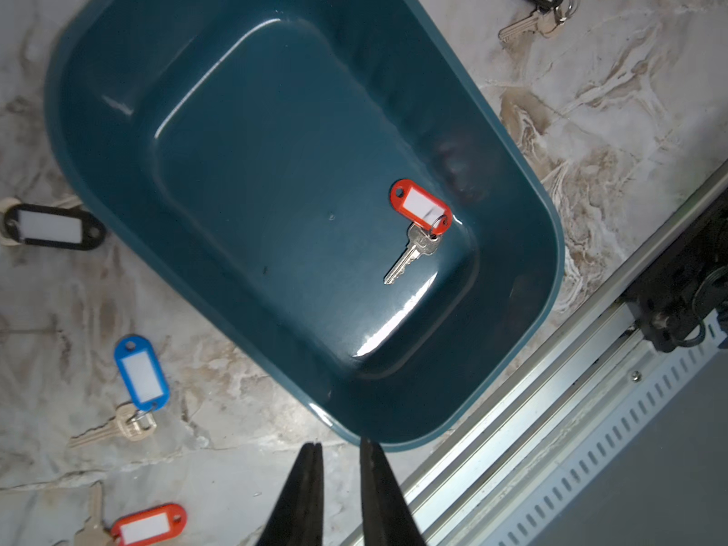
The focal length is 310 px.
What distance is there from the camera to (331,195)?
0.204 m

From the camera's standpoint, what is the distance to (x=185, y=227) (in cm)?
18.3

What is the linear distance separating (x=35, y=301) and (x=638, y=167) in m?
0.441

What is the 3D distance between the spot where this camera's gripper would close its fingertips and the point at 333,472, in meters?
0.162

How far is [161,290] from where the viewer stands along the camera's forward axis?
0.610 ft

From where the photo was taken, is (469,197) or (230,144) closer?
(230,144)

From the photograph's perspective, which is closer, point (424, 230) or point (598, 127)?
point (424, 230)

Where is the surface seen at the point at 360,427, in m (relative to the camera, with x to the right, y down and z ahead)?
(-0.002, 0.080, 0.167)

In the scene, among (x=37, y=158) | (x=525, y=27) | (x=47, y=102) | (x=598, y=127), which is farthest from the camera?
(x=598, y=127)

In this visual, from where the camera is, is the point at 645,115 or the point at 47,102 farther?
the point at 645,115

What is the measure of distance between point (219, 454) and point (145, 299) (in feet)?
0.367

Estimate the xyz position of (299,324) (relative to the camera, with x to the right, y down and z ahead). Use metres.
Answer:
(-0.045, 0.034, 0.207)

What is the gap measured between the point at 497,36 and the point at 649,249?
21.1cm

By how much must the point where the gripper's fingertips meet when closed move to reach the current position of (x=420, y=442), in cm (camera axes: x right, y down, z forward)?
(3.6, 3.2, 7.2)

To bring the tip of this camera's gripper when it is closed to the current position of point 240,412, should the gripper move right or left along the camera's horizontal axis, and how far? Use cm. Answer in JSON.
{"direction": "left", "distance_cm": 8.0}

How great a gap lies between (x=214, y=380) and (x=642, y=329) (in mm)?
357

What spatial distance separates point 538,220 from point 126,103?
0.228 meters

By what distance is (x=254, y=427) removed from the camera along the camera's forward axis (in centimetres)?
20.9

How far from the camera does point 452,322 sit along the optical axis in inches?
8.70

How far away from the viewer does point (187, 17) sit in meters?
0.154

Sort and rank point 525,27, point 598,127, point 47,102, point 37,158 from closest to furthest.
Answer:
point 47,102
point 37,158
point 525,27
point 598,127

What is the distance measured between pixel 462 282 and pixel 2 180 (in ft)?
0.946

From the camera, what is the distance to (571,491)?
288mm

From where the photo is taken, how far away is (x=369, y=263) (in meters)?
0.216

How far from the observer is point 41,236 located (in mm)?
165

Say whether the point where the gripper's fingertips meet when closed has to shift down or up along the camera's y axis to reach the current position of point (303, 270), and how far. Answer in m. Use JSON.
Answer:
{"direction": "up", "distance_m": 0.055}

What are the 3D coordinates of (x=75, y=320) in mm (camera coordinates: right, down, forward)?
(-176, 27, 175)
